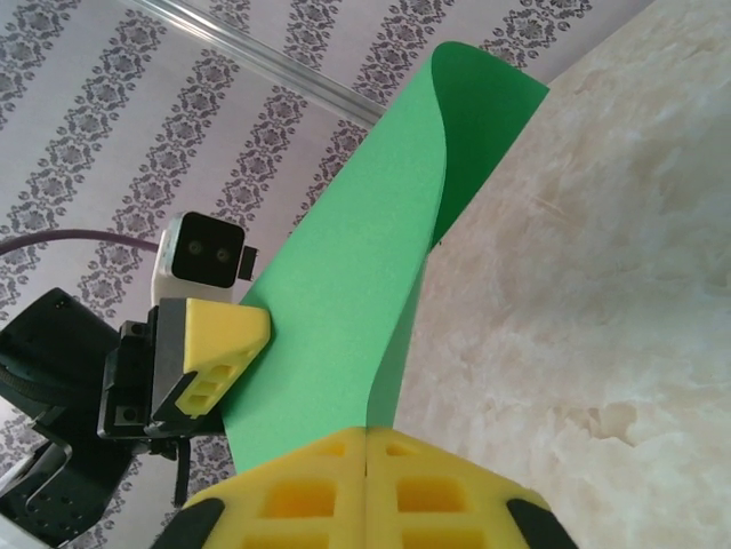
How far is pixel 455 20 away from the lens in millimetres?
580

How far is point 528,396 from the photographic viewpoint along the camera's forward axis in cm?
38.5

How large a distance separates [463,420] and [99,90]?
75.5cm

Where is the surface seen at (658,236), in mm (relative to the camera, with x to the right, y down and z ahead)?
(213, -31, 324)

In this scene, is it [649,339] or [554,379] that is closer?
[649,339]

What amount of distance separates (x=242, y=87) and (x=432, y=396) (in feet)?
2.03

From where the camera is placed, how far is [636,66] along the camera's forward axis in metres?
0.43

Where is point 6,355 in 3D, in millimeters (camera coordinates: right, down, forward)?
(-202, 43, 249)

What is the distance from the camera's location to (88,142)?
0.72 meters

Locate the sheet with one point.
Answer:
[343, 263]

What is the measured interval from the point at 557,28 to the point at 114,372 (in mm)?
587

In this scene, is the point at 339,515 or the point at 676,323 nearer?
the point at 339,515

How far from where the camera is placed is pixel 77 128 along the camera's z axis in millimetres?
720

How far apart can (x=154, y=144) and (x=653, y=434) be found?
0.78 m

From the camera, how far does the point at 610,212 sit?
383 mm

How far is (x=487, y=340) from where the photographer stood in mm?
485

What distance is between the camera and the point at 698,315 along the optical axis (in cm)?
27.1

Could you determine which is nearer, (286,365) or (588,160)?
(286,365)
